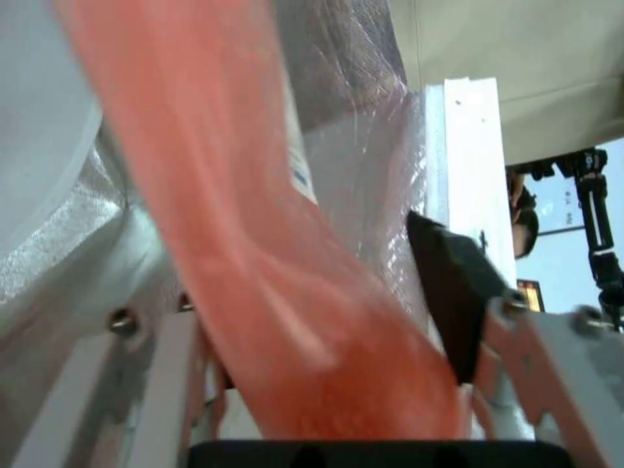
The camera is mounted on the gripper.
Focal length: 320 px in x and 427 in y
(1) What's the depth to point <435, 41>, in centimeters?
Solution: 60.6 centimeters.
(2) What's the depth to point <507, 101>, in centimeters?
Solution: 56.5 centimeters.
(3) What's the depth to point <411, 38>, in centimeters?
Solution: 62.4 centimeters.
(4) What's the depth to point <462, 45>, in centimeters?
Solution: 58.7 centimeters.
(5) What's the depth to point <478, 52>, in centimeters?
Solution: 57.6 centimeters.
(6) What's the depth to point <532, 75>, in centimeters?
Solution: 53.9 centimeters.
